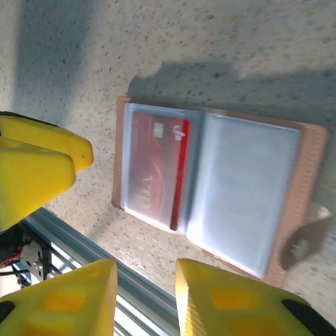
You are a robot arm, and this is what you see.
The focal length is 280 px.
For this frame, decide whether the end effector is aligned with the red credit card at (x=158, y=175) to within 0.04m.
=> yes
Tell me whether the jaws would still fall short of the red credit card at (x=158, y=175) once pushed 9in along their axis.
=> no
